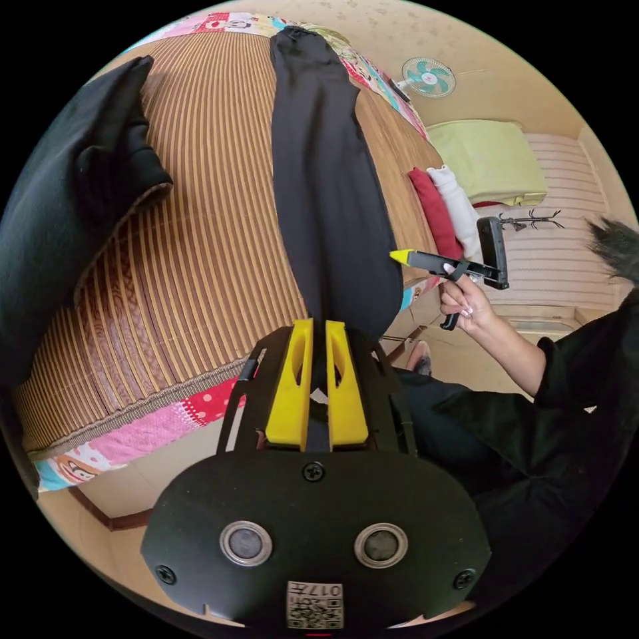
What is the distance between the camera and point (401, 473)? The camera is 4.3 centimetres from point (401, 473).
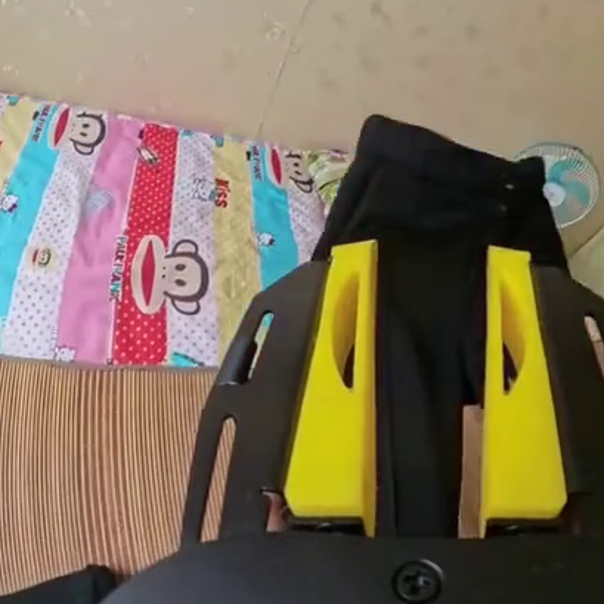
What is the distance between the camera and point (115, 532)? The camera is 57.8 centimetres from point (115, 532).
